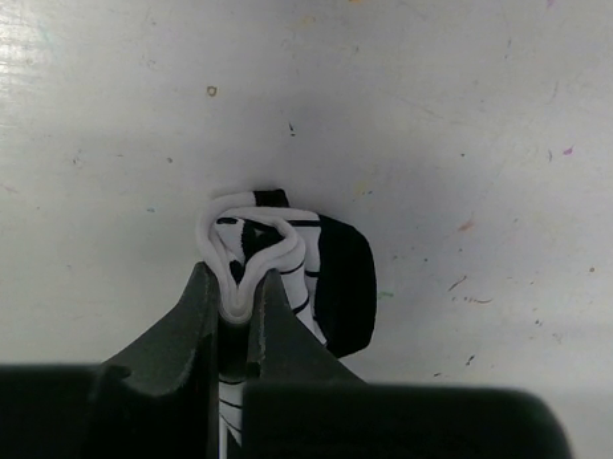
What's the range from the camera to pixel [591, 210]? Answer: Measured from the camera, pixel [591, 210] is 203 millimetres away.
Roughly how much farther back than pixel [53, 108] is pixel [361, 165]? Answer: The difference in camera distance, pixel [361, 165] minus pixel [53, 108], is 37 millimetres.
Depth of pixel [421, 349] from the viewer? Answer: The z-distance from the camera to pixel [421, 349] is 225 millimetres.
